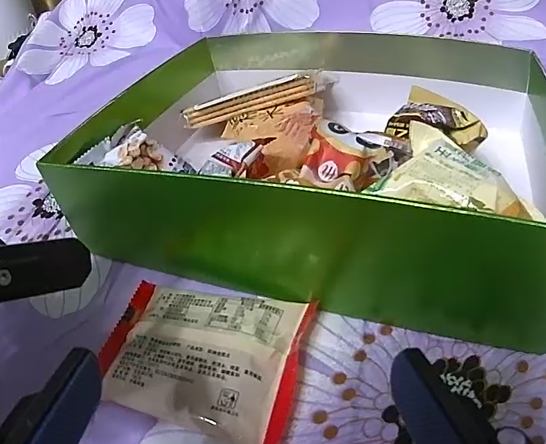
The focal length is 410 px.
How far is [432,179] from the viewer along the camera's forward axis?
167 millimetres

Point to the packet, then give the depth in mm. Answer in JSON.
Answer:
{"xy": [209, 362], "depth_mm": 157}

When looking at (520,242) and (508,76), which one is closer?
(520,242)

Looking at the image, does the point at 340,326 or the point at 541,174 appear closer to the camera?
the point at 340,326

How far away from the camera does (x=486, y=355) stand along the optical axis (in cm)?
15.3

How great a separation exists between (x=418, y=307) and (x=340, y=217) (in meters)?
0.053

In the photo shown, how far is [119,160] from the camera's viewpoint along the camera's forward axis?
0.756 feet

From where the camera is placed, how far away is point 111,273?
227mm

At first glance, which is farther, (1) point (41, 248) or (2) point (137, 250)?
(2) point (137, 250)

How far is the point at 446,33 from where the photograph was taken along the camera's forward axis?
44.0 centimetres

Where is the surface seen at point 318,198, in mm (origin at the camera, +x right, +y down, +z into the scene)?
(16, -8, 141)

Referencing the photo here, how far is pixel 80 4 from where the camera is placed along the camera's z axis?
59.9 cm

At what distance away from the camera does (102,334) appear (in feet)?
0.630

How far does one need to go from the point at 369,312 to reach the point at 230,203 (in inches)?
3.00

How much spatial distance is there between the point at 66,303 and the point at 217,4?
1.594 feet

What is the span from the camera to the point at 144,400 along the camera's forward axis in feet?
0.499

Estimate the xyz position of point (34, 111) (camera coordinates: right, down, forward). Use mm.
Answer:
(-304, -146, 454)

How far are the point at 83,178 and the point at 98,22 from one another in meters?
0.556
